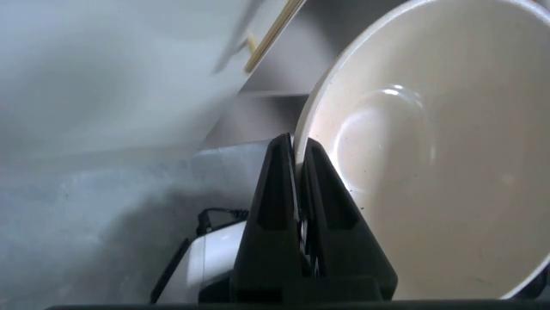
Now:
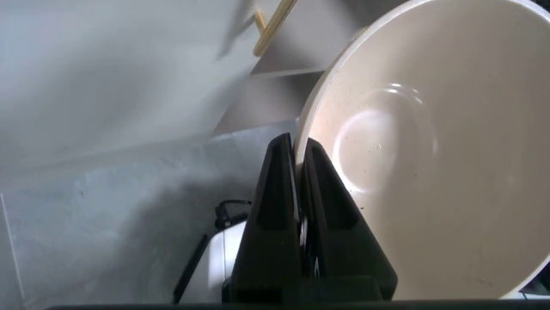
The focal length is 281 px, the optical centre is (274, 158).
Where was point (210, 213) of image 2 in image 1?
[193, 220]
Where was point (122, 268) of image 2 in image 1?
[99, 272]
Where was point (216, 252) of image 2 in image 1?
[195, 257]
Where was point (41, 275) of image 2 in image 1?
[15, 275]
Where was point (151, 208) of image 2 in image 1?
[134, 215]
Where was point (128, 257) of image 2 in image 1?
[106, 262]
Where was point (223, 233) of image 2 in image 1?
[204, 238]
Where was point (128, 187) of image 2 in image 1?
[113, 192]
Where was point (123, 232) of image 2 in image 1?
[104, 236]
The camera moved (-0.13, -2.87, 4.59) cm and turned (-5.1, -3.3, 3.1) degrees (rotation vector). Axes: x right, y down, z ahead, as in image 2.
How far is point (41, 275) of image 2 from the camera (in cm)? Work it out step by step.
Match in image 1: (15, 275)
Lens distortion: small
With the camera's turn undone = (15, 275) rotated by (5.1, 3.3, -3.1) degrees = (57, 254)
Shift in y = 254 − 275 = -21 px
Pixels from centre = 254 − 158 = 96 px
Depth = (focal length × move down − pixels from centre × move ahead) / shift = (281 × (-2.87) − 96 × 4.59) / (-21) = (-806.47 − 440.64) / (-21) = -1247.11 / (-21) = 59.4 cm
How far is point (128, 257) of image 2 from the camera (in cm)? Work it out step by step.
Match in image 1: (106, 262)
Lens distortion: small
With the camera's turn undone = (106, 262) rotated by (5.1, 3.3, -3.1) degrees = (136, 240)
Shift in y = 240 − 257 = -17 px
Pixels from centre = 240 − 158 = 82 px
Depth = (focal length × move down − pixels from centre × move ahead) / shift = (281 × (-2.87) − 82 × 4.59) / (-17) = (-806.47 − 376.38) / (-17) = -1182.85 / (-17) = 69.6 cm
